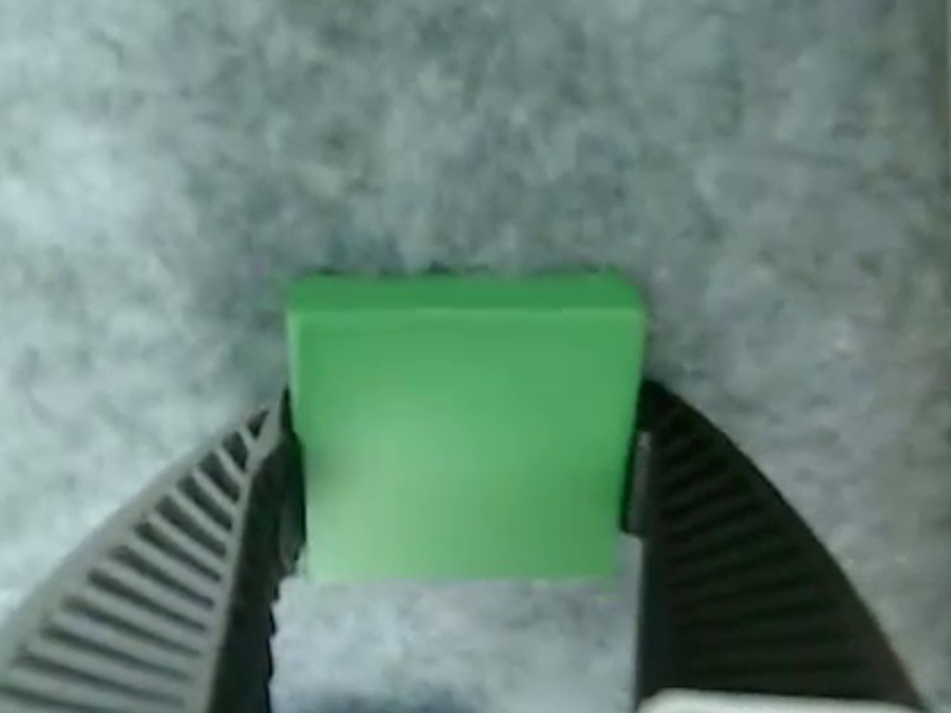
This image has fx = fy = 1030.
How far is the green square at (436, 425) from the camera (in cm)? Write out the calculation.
Real size ≈ 3.6 cm
Opposite edges: (294, 427), (635, 424)
Apparent size = √((635 - 294)² + (427 - 424)²) = 341 px
Distance from the camera = focal length · real size / apparent size = 1030 · 3.6 / 341 = 10.9 cm
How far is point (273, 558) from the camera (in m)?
0.10
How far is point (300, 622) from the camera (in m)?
0.14
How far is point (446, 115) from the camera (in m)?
0.10
